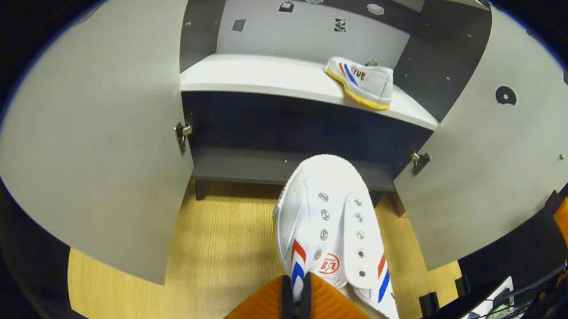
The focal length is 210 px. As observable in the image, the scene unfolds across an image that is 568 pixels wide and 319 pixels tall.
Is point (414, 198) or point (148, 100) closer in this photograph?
point (148, 100)

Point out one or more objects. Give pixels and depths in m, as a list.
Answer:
- shoe cabinet [296,79]: 0.336 m

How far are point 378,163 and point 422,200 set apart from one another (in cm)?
17.9

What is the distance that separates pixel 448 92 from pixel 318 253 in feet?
1.35

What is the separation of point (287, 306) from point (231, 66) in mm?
425

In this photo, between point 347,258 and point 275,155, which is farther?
point 275,155

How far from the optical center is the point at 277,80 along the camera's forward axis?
12.49 inches

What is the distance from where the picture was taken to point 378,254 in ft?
0.42

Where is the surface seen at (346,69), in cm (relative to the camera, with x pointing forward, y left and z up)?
(31.2, -10.5, 18.3)

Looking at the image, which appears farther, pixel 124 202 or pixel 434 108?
pixel 434 108

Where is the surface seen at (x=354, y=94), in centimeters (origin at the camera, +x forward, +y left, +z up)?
(29.7, -11.0, 12.1)

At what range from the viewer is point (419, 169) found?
0.37 metres

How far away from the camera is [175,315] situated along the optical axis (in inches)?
8.94

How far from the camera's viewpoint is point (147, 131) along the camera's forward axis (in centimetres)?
20.6

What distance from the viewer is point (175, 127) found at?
288 millimetres

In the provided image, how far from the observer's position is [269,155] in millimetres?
449

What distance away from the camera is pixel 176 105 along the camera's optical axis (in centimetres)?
28.3

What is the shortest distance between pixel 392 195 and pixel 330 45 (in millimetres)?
502
